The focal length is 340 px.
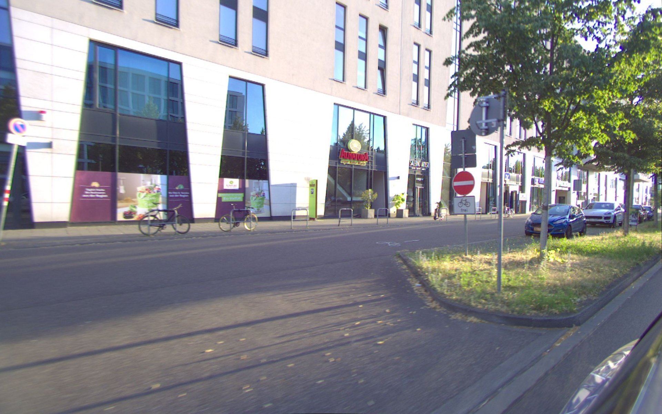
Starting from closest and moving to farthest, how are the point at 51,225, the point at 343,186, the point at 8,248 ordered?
the point at 8,248 < the point at 51,225 < the point at 343,186

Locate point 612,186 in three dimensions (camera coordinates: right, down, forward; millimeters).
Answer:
(57115, -3123, 68406)

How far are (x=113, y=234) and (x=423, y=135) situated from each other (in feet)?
73.3

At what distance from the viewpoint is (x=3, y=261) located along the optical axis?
7138 millimetres

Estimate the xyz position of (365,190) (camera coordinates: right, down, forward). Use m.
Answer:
(2.55, -0.78, 22.30)

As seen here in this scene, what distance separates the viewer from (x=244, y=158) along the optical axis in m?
17.2

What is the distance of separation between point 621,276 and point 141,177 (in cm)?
1556

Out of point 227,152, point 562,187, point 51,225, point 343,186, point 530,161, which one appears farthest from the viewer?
point 562,187

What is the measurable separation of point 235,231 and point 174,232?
212 centimetres

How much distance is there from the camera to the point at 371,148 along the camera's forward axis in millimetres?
23179

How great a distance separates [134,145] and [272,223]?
6.60 m

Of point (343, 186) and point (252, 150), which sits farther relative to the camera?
point (343, 186)

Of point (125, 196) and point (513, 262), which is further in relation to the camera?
point (125, 196)

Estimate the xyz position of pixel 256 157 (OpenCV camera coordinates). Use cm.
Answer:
(-360, -227, 1764)

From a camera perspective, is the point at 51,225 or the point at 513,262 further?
the point at 51,225

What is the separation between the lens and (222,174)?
1653 centimetres

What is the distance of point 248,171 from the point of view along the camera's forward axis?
57.2 ft

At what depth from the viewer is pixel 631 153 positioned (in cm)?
1333

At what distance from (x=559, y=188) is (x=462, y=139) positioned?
34837 millimetres

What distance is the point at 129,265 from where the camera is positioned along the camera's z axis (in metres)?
7.13

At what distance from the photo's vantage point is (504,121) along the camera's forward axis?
5145 millimetres

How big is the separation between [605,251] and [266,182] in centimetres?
1401

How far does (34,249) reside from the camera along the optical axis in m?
8.41
